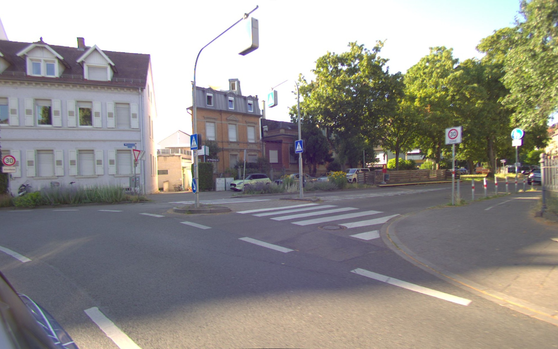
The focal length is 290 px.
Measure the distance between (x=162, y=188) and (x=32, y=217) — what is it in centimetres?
3135

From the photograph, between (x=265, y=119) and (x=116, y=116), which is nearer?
(x=116, y=116)

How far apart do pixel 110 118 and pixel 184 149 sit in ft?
133

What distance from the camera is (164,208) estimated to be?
487 inches

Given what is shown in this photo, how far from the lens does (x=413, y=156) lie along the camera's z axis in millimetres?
69840

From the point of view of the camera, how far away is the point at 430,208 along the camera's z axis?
11.2 meters

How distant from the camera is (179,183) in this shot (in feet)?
155

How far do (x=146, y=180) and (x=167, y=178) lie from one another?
80.9 ft

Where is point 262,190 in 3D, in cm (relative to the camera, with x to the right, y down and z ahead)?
(-80, 111, 1945)

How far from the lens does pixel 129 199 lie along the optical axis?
16600 mm

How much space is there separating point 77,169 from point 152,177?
7.42 metres

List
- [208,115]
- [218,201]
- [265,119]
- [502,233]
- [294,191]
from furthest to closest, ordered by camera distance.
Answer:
[265,119] > [208,115] > [294,191] > [218,201] > [502,233]

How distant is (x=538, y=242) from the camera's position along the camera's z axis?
544 cm

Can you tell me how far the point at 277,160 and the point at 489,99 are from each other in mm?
23634

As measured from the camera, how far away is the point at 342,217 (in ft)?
30.8

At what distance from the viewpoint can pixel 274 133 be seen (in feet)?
122

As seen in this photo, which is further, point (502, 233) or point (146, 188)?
point (146, 188)

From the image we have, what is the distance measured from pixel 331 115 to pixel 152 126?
63.2 feet

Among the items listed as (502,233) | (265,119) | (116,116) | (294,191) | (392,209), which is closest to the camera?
(502,233)

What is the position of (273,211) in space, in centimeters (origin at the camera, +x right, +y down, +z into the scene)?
(-6, 137, 1078)

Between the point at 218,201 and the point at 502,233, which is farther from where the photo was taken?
the point at 218,201

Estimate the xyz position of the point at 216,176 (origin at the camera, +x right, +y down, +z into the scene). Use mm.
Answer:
(-6013, 270, 29874)

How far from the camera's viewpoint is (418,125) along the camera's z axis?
99.1 ft
